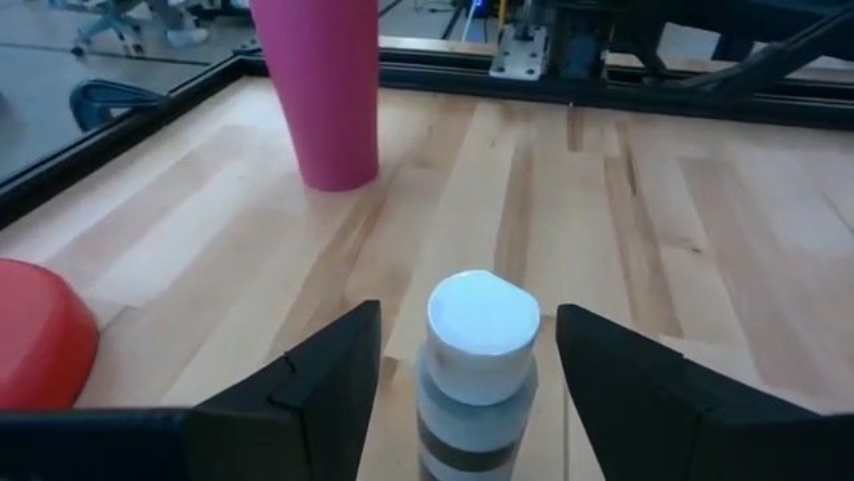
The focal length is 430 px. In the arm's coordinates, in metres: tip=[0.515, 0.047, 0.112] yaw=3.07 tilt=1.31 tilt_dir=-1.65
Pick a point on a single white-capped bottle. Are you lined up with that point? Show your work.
Single white-capped bottle: pixel (482, 368)
Where the gripper would land if it went straight down: (470, 319)
Offset right in the image ≈ 0.001 m
Offset up in the image ≈ -0.015 m
Image right, in the arm's axes = (cos(yaw), sin(yaw)) = (cos(3.07), sin(3.07)) = (-0.997, 0.072)
Image up, in the arm's axes = (-sin(yaw), cos(yaw)) = (-0.072, -0.997)
Move = offset right * image right + offset up * image up = 0.001 * (-0.997, 0.072) + (-0.015) * (-0.072, -0.997) = (0.000, 0.015) m
New position = tip + move = (0.515, 0.047) + (0.000, 0.015) = (0.515, 0.062) m
Length of the move = sqrt(0.000^2 + 0.015^2) = 0.015 m
Lined up (within 0.02 m)? 0.015 < 0.02, so yes
